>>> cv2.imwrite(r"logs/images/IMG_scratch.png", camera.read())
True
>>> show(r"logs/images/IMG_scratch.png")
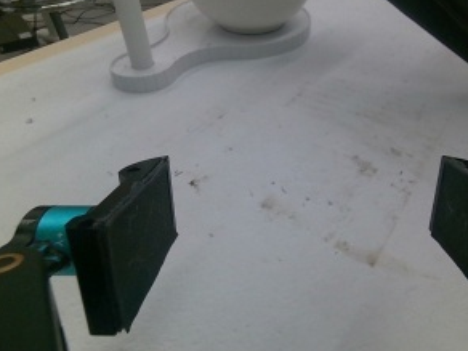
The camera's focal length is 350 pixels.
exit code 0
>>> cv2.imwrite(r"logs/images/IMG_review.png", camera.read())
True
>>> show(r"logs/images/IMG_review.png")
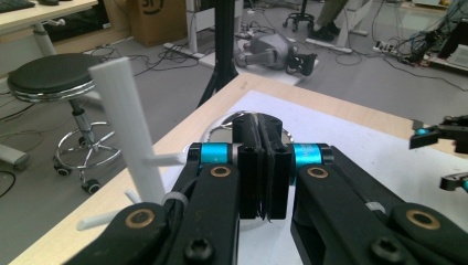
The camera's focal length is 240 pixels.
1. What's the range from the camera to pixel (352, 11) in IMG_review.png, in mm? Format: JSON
{"value_mm": 2300}
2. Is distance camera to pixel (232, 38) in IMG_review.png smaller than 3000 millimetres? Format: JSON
{"value": true}
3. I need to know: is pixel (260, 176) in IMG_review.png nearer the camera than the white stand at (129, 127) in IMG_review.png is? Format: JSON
{"value": true}
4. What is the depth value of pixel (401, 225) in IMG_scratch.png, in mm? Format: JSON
{"value_mm": 195}
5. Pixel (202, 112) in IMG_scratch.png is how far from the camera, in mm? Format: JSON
{"value_mm": 293}
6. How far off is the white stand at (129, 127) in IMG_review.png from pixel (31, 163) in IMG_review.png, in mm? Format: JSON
{"value_mm": 1453}
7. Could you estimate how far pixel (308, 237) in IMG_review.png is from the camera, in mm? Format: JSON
{"value_mm": 76}
